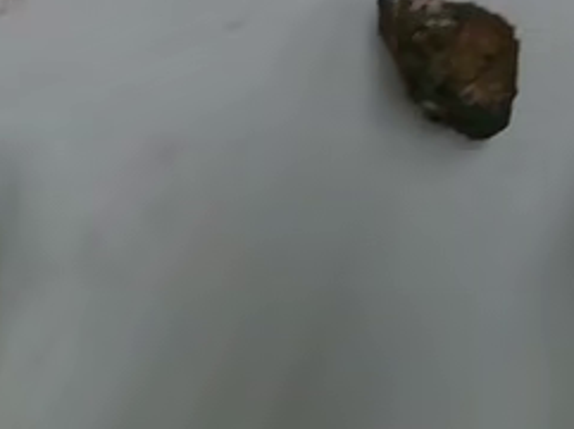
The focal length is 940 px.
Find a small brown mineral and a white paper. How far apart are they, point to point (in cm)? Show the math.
Small brown mineral: pixel (448, 60), depth ≈ 13.9 cm
White paper: pixel (201, 318), depth ≈ 16.7 cm
Offset across the image ≈ 5.8 cm
Depth offset = 16.7 − 13.9 = 2.8 cm
Straight-line distance = √(offset across the image² + depth offset²) = √(5.8² + 2.8²) = 6.4 cm
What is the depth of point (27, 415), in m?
0.17
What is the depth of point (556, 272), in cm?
16.9
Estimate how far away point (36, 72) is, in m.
0.15
